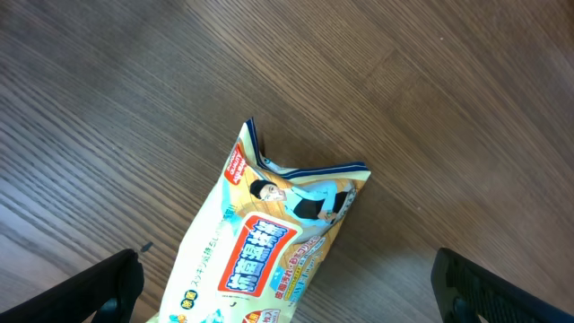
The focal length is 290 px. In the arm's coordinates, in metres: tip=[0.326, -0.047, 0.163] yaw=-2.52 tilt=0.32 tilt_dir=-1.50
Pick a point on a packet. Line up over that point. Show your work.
Packet: pixel (262, 232)
Where the gripper would land: (257, 178)
Offset right in the picture: about 0.006 m
Offset up in the picture: about -0.056 m
Picture right, in the arm's axes = (cos(yaw), sin(yaw)) = (cos(-2.52), sin(-2.52)) = (-0.813, -0.582)
Picture up, in the arm's axes = (-sin(yaw), cos(yaw)) = (0.582, -0.813)
Move = offset right * picture right + offset up * picture up = 0.006 * (-0.813, -0.582) + (-0.056) * (0.582, -0.813) = (-0.037, 0.042) m
Target = tip + move = (0.326, -0.047) + (-0.037, 0.042) = (0.289, -0.005) m
Distance to move = sqrt((-0.037)^2 + 0.042^2) = 0.056 m
Lined up to begin with (within 0.02 m)? 0.056 >= 0.02, so no
